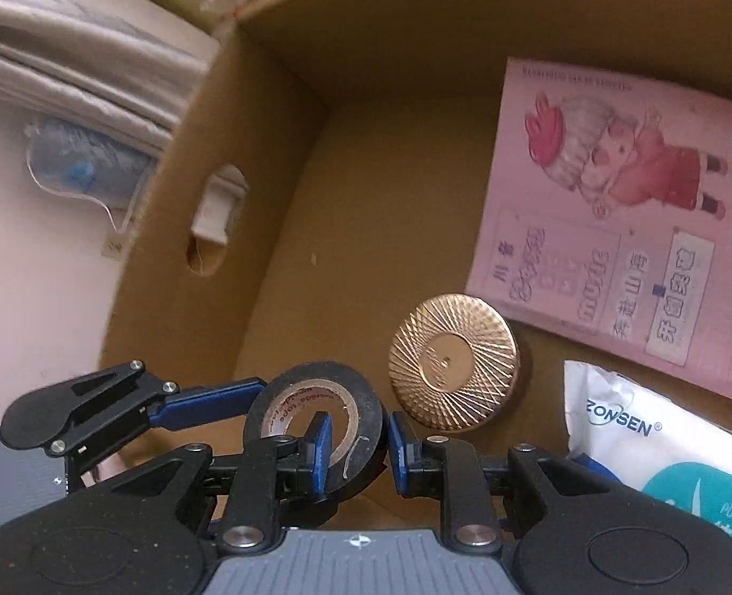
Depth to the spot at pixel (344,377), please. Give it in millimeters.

roughly 143 mm

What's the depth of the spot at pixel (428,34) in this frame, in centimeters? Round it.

roughly 17 cm

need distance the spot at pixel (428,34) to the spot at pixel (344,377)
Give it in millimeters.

roughly 173 mm

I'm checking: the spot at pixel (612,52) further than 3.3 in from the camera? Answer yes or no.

yes

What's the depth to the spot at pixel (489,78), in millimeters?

roughly 191 mm

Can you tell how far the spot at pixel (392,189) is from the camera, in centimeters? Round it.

roughly 24 cm

